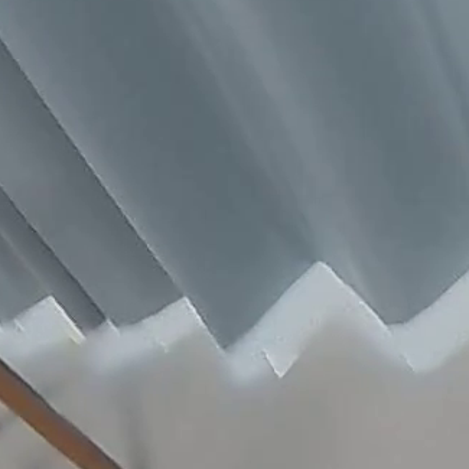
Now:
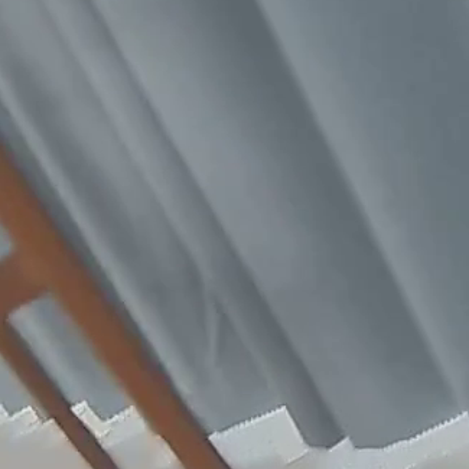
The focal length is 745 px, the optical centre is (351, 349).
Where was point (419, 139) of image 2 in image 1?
[122, 100]
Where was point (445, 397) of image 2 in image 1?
[171, 287]
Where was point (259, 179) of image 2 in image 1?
[6, 127]
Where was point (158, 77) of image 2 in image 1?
out of view
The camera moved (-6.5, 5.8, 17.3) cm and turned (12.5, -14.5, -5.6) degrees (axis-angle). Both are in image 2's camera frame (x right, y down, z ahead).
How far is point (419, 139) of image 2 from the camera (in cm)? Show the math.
Same point in image 1: (122, 100)
Lens distortion: too large to triangulate
Depth ≈ 49.1 cm
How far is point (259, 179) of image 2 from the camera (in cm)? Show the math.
Same point in image 1: (6, 127)
Lens distortion: too large to triangulate
Depth ≈ 60.8 cm
